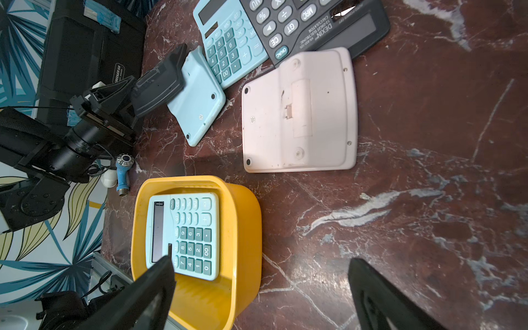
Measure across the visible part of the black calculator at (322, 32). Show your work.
Physical size ≈ 14.0 cm
Edges: (256, 32), (387, 32)
Size in the image = 387 - 256 = 131 px
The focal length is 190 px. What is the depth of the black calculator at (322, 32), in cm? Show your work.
Distance from the camera = focal length * physical size / size in the image = 190 * 14.0 / 131 = 20.3 cm
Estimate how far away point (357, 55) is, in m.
0.194
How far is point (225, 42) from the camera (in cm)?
30.2
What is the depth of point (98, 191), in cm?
64.9
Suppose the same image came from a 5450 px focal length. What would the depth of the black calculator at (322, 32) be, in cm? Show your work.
Distance from the camera = focal length * physical size / size in the image = 5450 * 14.0 / 131 = 582.4 cm
